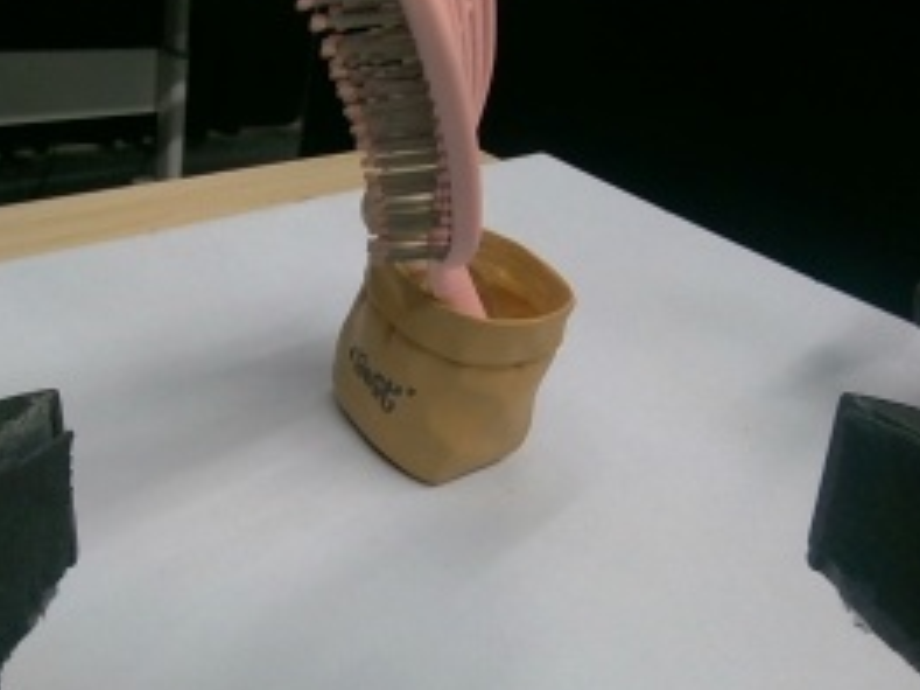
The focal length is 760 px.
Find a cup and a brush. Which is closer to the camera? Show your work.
Cup: pixel (456, 369), depth ≈ 26.3 cm
Brush: pixel (421, 106), depth ≈ 16.8 cm
Comparison: 16.8 < 26.3
Answer: brush
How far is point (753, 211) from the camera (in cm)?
111.7
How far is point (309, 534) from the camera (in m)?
0.263
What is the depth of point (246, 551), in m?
0.252
